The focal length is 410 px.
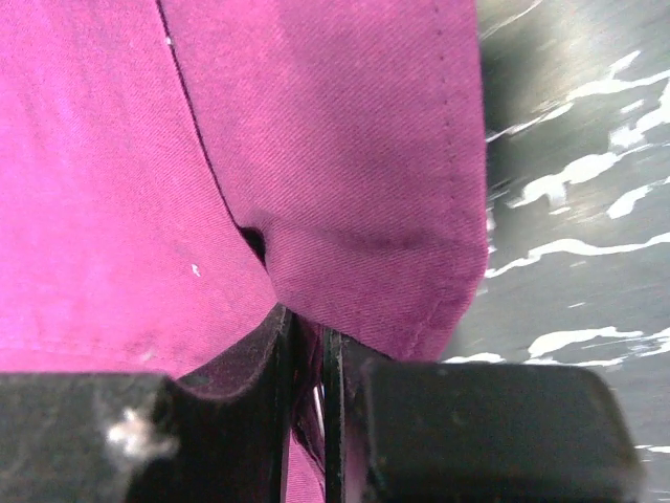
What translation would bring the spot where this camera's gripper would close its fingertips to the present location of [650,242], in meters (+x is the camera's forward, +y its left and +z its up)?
(0.002, -0.125, 0.022)

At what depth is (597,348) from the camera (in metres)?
0.174

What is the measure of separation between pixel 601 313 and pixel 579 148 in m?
0.069

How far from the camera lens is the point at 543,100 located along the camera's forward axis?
143 mm

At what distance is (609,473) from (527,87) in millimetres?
145

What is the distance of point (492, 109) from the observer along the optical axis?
0.492 feet

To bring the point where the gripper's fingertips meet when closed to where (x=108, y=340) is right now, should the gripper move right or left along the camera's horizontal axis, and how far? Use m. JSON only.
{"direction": "left", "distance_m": 0.140}

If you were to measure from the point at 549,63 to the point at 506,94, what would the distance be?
0.052ft

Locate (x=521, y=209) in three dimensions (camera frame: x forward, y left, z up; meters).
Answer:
(0.161, -0.073, 0.018)

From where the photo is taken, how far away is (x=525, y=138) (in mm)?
150

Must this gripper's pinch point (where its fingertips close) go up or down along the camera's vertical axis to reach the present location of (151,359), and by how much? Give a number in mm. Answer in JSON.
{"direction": "down", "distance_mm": 48}

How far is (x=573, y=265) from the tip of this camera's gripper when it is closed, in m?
0.104

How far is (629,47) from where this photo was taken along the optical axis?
13.0cm

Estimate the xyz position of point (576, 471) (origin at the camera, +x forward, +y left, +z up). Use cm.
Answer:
(2.9, -1.7, -1.5)

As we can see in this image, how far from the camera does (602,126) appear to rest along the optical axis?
141 millimetres

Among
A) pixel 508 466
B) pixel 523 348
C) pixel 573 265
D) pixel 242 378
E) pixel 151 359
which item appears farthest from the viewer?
pixel 151 359

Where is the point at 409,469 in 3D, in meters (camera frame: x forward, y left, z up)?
(0.029, -0.005, -0.015)

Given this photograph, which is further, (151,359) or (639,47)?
(151,359)

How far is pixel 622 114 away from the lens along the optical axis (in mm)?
138

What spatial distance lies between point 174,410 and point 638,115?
16.6 cm

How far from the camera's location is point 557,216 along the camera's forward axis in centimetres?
15.8

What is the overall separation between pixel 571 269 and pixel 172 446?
0.170 meters

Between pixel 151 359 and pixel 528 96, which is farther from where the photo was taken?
pixel 151 359

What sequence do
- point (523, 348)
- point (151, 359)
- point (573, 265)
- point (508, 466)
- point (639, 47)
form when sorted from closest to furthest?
point (508, 466), point (639, 47), point (573, 265), point (523, 348), point (151, 359)

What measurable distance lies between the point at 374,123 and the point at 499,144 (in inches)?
1.92

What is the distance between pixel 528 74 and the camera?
14.2cm

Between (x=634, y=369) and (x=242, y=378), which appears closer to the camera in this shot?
(x=242, y=378)
